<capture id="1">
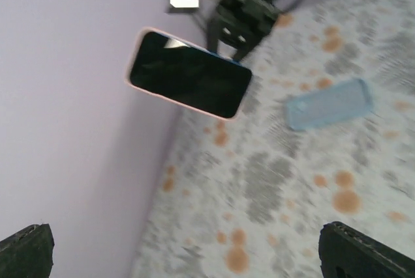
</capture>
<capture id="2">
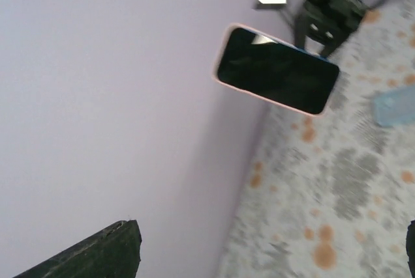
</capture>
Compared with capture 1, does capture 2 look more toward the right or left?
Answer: Left
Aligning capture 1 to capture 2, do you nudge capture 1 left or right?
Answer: Right
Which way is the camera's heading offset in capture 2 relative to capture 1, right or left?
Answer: Left
